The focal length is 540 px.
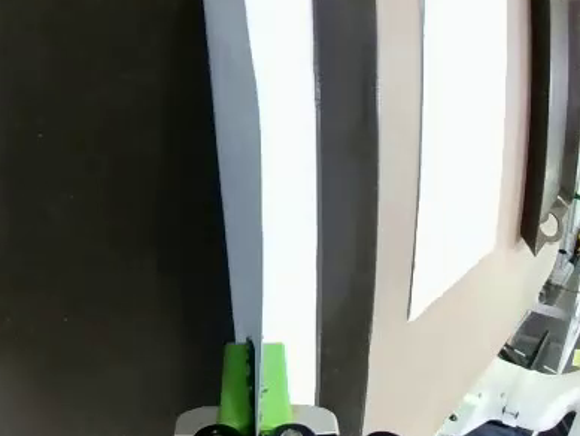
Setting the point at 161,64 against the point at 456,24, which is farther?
the point at 456,24

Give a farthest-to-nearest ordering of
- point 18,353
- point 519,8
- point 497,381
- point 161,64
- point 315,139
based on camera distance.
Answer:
point 497,381 > point 519,8 > point 315,139 > point 161,64 > point 18,353

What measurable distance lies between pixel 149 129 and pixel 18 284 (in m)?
0.078

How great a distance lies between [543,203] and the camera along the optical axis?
2.261 ft

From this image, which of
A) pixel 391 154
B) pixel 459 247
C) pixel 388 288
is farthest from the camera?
pixel 459 247

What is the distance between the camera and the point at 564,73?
0.746 meters

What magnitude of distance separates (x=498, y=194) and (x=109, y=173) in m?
0.502

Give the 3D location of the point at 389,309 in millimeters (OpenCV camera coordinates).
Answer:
(79, 71, 416)

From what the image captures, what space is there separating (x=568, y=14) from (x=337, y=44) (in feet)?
2.167

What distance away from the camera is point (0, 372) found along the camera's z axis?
17.0 centimetres

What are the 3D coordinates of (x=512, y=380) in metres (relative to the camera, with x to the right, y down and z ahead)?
(0.429, 0.305, 0.944)

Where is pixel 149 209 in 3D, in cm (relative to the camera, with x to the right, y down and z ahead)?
(-5.6, -0.3, 21.2)

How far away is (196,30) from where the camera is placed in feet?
0.694

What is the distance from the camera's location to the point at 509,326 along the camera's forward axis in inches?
31.05

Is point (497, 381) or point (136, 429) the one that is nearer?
point (136, 429)

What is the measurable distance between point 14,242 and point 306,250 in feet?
0.551

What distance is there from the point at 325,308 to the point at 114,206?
0.166 metres

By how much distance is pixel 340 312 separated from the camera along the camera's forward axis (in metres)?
0.327

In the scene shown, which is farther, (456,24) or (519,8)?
(519,8)

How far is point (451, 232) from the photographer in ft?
1.590

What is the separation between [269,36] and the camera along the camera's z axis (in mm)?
244

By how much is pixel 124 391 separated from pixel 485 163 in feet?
1.427

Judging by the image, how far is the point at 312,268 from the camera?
1.012 ft
